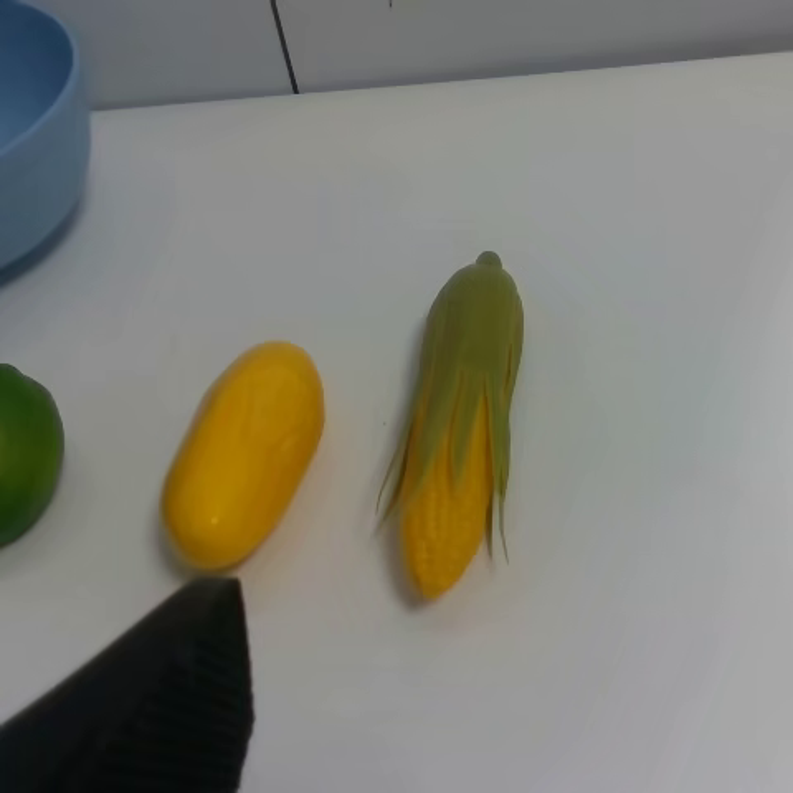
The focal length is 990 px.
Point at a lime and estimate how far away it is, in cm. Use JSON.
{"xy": [30, 425], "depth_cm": 44.0}
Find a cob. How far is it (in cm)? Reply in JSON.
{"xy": [450, 463], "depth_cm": 42.5}
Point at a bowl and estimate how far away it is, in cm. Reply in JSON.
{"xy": [42, 83], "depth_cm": 58.6}
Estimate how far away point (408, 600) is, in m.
0.429
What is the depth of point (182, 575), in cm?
44.1
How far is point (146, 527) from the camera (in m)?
0.458
